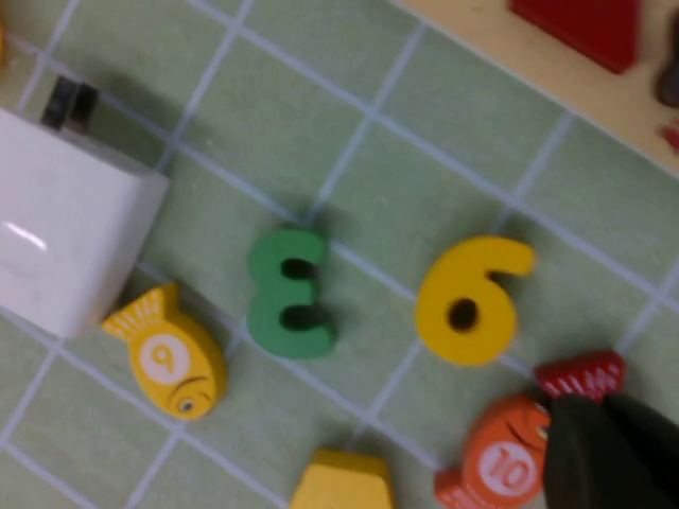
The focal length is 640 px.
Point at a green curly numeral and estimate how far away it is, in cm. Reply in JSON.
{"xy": [289, 294], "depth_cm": 19.0}
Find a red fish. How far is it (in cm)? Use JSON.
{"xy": [578, 373], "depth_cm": 18.8}
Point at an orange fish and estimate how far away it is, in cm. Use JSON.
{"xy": [493, 467], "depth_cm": 19.2}
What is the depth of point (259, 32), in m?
0.195
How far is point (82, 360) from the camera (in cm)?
21.6
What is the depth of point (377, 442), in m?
0.205
